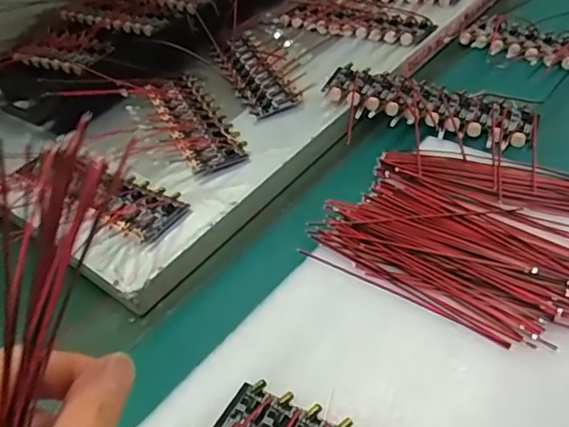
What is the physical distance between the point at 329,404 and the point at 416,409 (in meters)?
0.041

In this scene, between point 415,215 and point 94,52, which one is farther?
point 94,52

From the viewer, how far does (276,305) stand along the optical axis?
0.323 meters

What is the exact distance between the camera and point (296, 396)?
27.1 centimetres

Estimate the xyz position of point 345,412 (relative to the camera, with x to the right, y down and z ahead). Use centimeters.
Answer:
(2.9, 9.4, 26.3)

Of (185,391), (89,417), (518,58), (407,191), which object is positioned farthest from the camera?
(518,58)

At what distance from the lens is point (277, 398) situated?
0.271 metres

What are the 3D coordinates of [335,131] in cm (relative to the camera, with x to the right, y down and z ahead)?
(3.9, -6.3, 42.7)

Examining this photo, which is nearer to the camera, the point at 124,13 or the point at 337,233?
the point at 337,233

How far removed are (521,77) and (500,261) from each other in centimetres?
23.3

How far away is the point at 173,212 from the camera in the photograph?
0.377m

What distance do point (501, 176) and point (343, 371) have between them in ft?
0.569

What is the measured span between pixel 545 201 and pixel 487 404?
0.144 meters

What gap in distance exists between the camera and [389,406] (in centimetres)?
26.4

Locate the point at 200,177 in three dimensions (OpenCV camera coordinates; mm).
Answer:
(-62, -27, 405)

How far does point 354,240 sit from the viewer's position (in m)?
0.339

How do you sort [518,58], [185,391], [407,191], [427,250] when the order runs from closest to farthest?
[185,391]
[427,250]
[407,191]
[518,58]

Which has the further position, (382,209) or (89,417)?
(382,209)

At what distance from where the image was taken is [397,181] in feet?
1.237

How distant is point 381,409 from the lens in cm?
26.4

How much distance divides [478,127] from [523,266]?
0.474 feet

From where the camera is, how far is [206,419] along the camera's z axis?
27.0 centimetres

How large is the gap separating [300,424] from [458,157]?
22.1 cm
